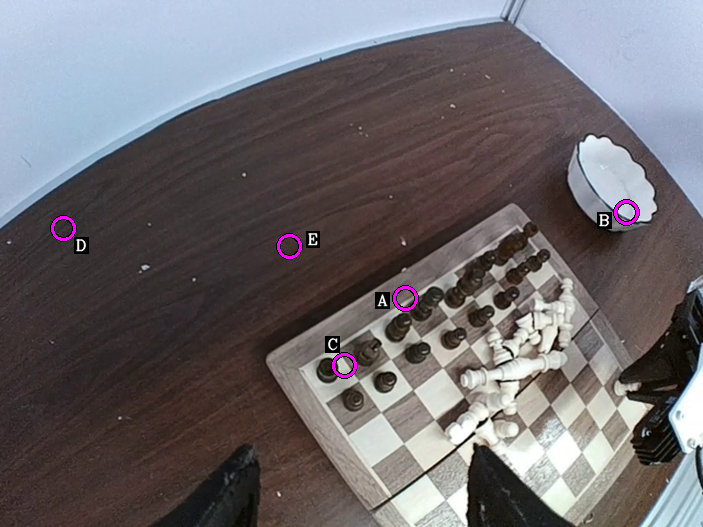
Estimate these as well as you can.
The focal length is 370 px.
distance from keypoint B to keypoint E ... 43 centimeters
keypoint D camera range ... 32 centimeters
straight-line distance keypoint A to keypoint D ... 37 centimeters
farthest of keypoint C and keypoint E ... keypoint E
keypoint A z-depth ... 31 centimeters
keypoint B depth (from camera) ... 40 centimeters
